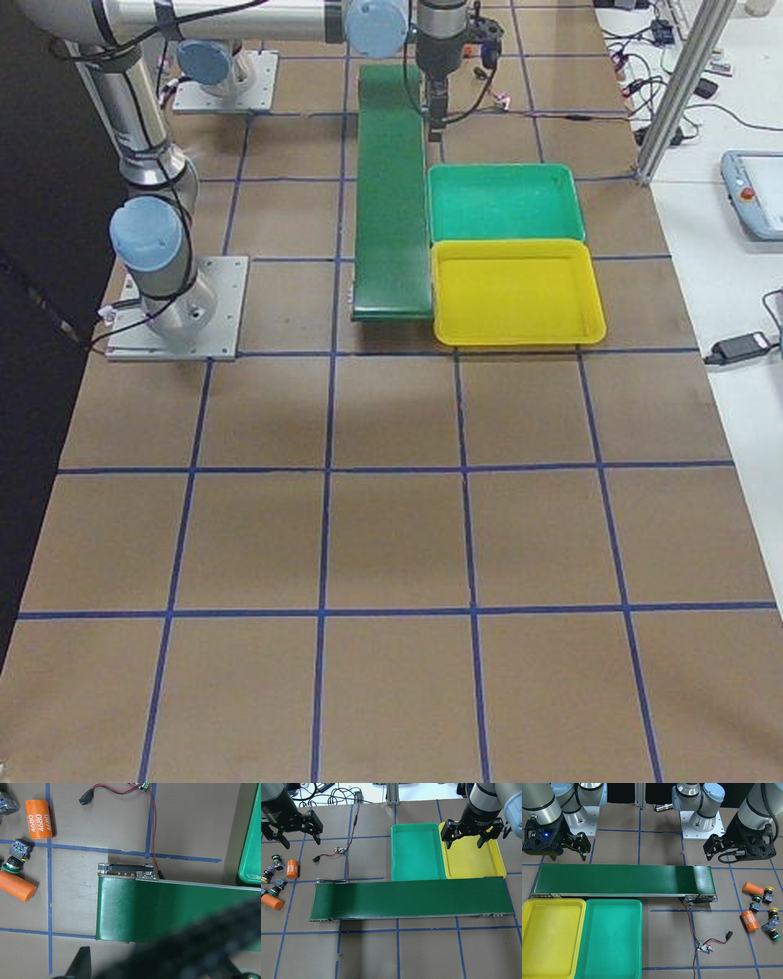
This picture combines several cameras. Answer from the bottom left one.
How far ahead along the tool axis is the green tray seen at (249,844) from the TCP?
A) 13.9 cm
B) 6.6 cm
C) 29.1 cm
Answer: C)
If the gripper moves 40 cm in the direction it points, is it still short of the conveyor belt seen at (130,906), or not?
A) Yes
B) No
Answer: B)
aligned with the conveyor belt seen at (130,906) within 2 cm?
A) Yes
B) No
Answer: B)
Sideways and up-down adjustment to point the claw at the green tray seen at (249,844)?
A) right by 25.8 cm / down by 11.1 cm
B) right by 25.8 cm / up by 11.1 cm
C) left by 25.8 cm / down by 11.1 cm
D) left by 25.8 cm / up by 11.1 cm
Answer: B)
